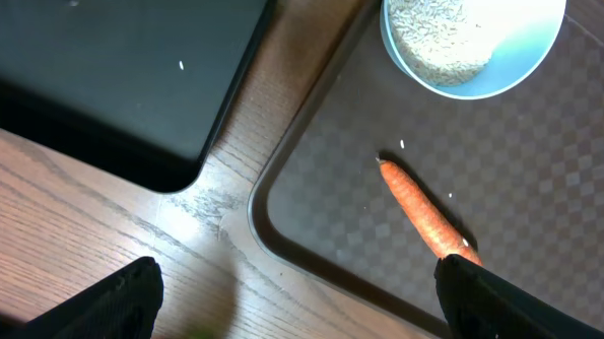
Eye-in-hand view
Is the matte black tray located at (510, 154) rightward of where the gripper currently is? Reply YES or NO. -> YES
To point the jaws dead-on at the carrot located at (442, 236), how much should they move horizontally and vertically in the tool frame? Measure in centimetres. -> right: 11.6, then down: 10.0
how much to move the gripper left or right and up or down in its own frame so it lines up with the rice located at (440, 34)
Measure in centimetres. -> right: 10.4, then up: 4.8
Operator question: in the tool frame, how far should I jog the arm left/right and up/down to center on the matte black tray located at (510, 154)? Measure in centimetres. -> right: 18.1, then down: 4.8
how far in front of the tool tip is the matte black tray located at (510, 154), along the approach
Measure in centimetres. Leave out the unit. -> 18.0
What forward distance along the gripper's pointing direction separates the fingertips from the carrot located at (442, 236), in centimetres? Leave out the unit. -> 13.7
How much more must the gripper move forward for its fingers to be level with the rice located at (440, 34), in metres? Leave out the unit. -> 0.184
